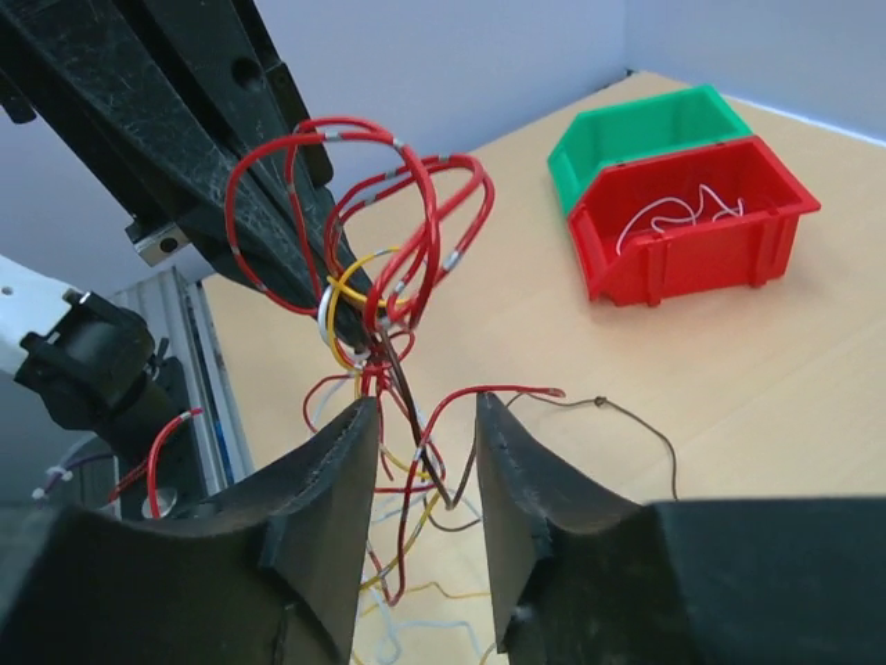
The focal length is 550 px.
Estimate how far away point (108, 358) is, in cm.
41.3
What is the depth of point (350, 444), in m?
0.104
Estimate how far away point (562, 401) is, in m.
0.439
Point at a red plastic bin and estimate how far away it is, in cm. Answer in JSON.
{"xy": [706, 255], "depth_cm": 44.6}
